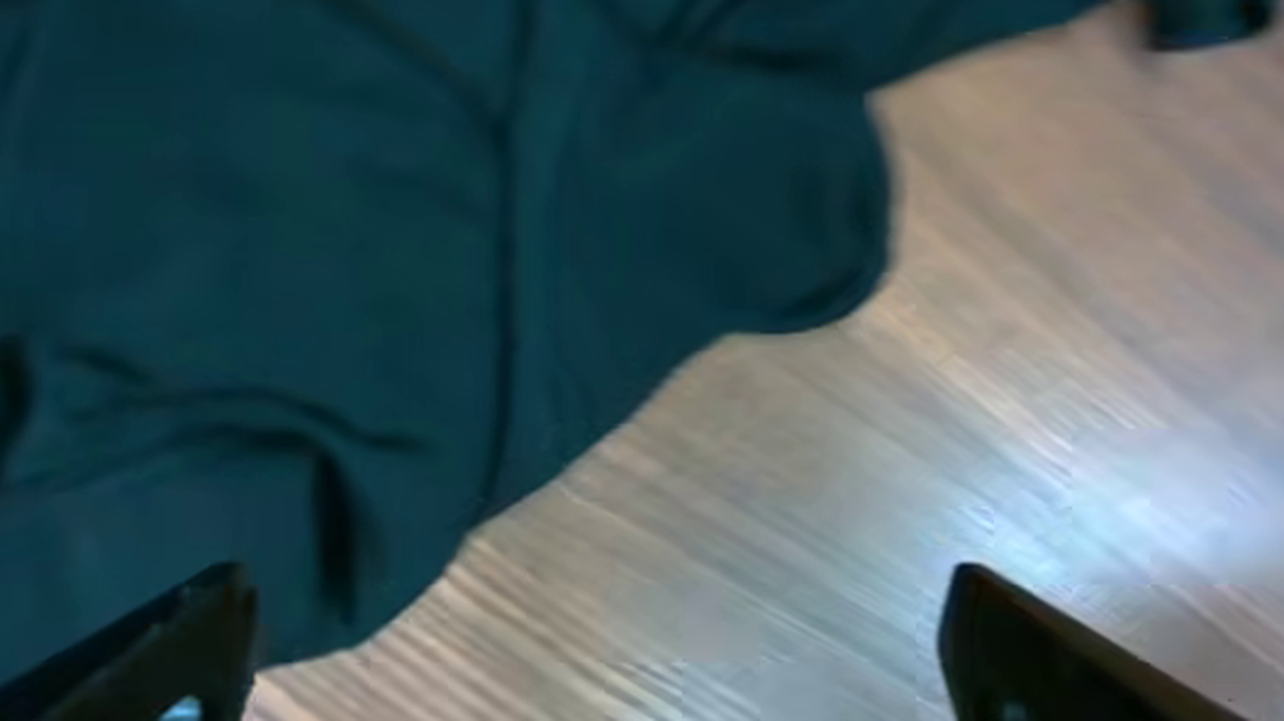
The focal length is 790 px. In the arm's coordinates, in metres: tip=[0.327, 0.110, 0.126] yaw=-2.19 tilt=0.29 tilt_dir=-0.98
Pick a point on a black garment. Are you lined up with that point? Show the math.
Black garment: at (313, 200)
Spot straight below the gripper: (555, 364)
Gap right in the picture ≈ -0.059 m
Gap up in the picture ≈ 0.044 m
Picture right, in the arm's axes = (cos(yaw), sin(yaw)) = (cos(-2.19), sin(-2.19)) = (-0.580, -0.814)
Picture up, in the arm's axes = (-sin(yaw), cos(yaw)) = (0.814, -0.580)
Move = gap right × picture right + gap up × picture up = -0.059 × (-0.580, -0.814) + 0.044 × (0.814, -0.580) = (0.070, 0.023) m
Goal = tip + move = (0.327, 0.110) + (0.070, 0.023) = (0.397, 0.133) m
Distance to move = √(0.070² + 0.023²) = 0.074 m
Lined up (within 0.02 m)? 0.074 ≥ 0.02, so no
